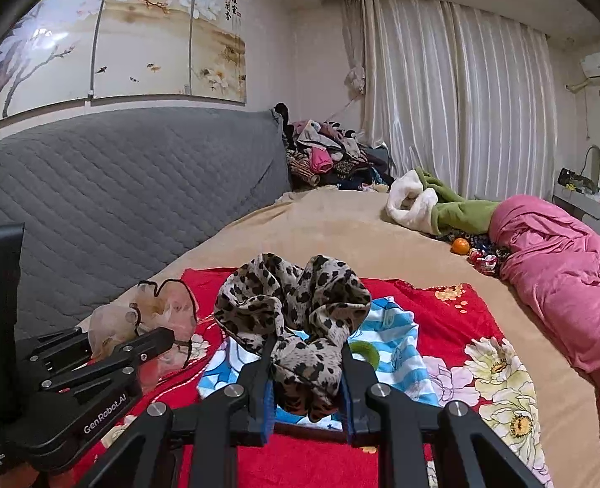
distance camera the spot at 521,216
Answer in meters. 0.558 meters.
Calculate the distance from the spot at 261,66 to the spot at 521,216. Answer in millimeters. 2086 millimeters.
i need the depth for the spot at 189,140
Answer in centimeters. 97.0 centimeters.
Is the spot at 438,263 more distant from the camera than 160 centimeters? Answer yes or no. No.
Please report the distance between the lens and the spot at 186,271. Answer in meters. 0.705 meters.
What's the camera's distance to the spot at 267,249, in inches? 33.4 inches.
